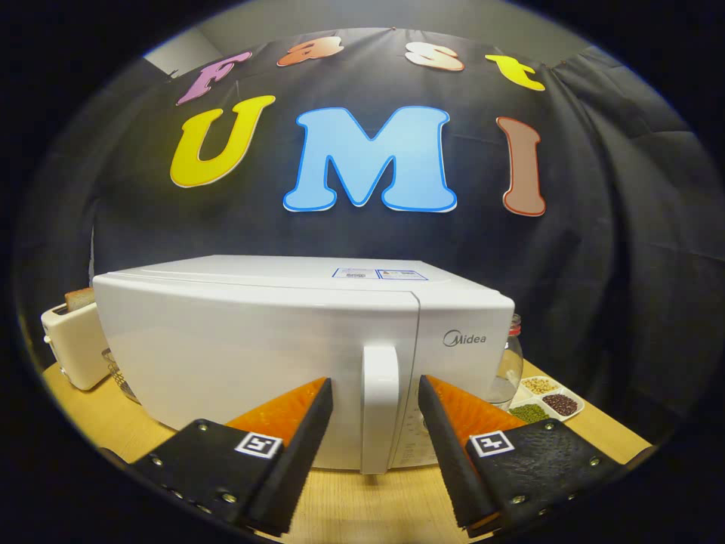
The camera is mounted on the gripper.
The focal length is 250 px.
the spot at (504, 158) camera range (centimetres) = 44.4
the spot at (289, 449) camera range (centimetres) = 7.0
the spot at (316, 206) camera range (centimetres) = 47.9
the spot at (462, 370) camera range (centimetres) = 14.6
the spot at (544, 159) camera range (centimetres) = 43.9
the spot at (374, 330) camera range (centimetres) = 14.7
